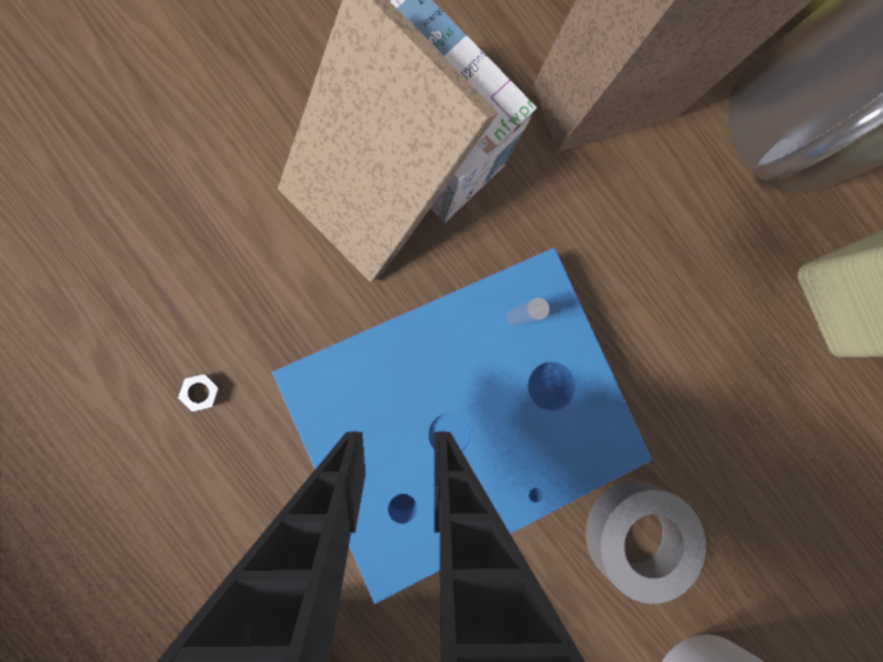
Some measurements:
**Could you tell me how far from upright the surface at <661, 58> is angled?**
0 degrees

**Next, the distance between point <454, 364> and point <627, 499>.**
4.5 in

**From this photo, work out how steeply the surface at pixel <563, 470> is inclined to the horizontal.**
0 degrees

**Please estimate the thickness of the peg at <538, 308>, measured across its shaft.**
0.4 in

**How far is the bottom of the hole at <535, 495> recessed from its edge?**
0.3 in

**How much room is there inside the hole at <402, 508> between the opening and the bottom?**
0.8 in

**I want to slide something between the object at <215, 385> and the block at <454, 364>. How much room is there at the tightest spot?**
1.3 in

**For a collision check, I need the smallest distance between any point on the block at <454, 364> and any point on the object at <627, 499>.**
0.6 in

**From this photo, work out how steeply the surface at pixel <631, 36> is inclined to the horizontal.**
90 degrees

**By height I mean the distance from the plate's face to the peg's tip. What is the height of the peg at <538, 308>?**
1.4 in

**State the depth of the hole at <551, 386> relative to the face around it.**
0.7 in

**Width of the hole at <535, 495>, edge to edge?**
0.3 in

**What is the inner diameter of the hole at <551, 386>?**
0.9 in

